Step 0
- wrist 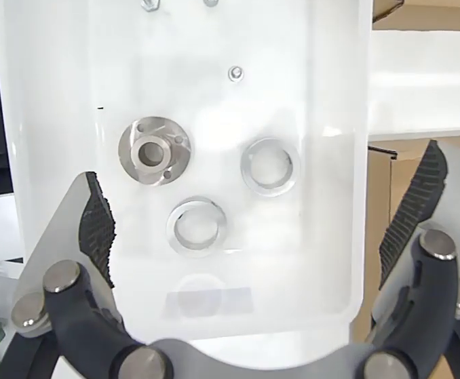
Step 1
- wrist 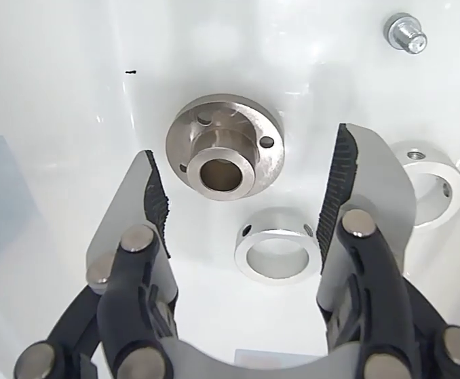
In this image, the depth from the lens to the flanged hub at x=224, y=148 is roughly 136 mm.
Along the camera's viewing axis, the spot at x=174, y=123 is 146 mm out.
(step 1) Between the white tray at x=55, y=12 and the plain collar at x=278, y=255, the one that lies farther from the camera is the plain collar.
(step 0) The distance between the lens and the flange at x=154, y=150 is 265 mm.
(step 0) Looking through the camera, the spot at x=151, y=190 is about 286 mm away.
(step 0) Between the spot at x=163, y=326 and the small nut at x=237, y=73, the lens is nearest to the spot at x=163, y=326.
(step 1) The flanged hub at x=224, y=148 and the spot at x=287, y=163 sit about 43 mm from each other.
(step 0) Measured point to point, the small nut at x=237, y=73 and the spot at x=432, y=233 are 217 mm apart.
